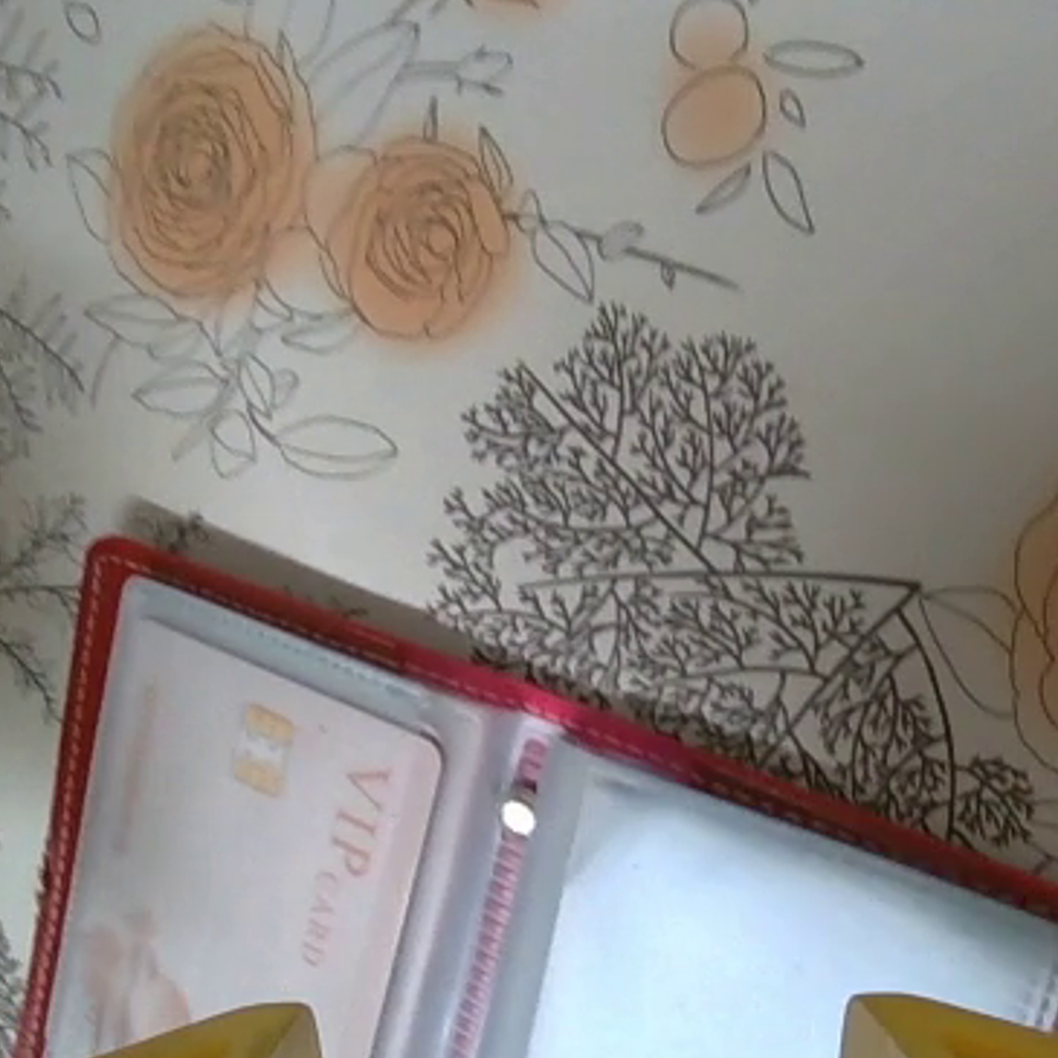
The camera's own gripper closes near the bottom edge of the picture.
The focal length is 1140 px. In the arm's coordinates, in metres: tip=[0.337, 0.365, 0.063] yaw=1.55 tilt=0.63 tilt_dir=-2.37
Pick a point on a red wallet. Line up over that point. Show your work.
Red wallet: at (575, 940)
Spot straight below the gripper: (758, 910)
Gap right in the picture ≈ -0.025 m
Gap up in the picture ≈ -0.007 m
Picture right, in the arm's axes = (cos(yaw), sin(yaw)) = (cos(1.55), sin(1.55)) = (0.021, 1.000)
Picture up, in the arm's axes = (-sin(yaw), cos(yaw)) = (-1.000, 0.021)
Move = gap right · picture right + gap up · picture up = -0.025 · (0.021, 1.000) + (-0.007) · (-1.000, 0.021) = (0.006, -0.025) m
Goal = tip + move = (0.337, 0.365) + (0.006, -0.025) = (0.343, 0.340) m
Length of the move = √(0.006² + (-0.025)²) = 0.026 m
Lined up already (within 0.02 m)? 0.026 ≥ 0.02, so no
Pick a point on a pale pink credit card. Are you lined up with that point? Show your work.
Pale pink credit card: at (259, 810)
Spot straight below the gripper: (758, 910)
Gap right in the picture ≈ -0.078 m
Gap up in the picture ≈ 0.006 m
Picture right, in the arm's axes = (cos(yaw), sin(yaw)) = (cos(1.55), sin(1.55)) = (0.021, 1.000)
Picture up, in the arm's axes = (-sin(yaw), cos(yaw)) = (-1.000, 0.021)
Move = gap right · picture right + gap up · picture up = -0.078 · (0.021, 1.000) + 0.006 · (-1.000, 0.021) = (-0.008, -0.078) m
Goal = tip + move = (0.337, 0.365) + (-0.008, -0.078) = (0.329, 0.287) m
Length of the move = √((-0.008)² + (-0.078)²) = 0.078 m
Lined up (within 0.02 m)? 0.078 ≥ 0.02, so no
